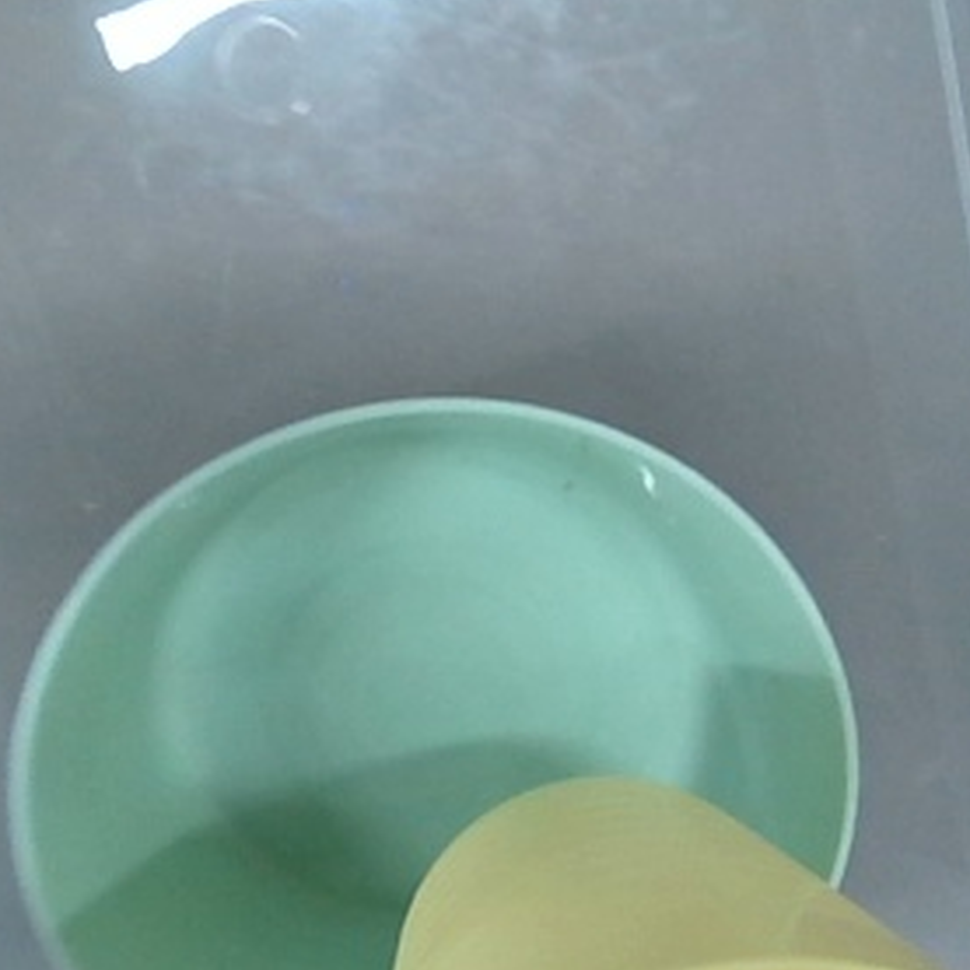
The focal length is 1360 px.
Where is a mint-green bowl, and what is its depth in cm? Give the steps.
Location: (411, 611)
Opposite edges: (29, 894), (775, 553)
Size in pixels = √((775 - 29)² + (894 - 553)²) = 820 px
True size ≈ 12.9 cm
Depth = focal length · true size / size in pixels = 1360 · 12.9 / 820 = 21.4 cm
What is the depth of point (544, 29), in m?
0.21
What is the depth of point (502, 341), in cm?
22.1
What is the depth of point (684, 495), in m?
0.22
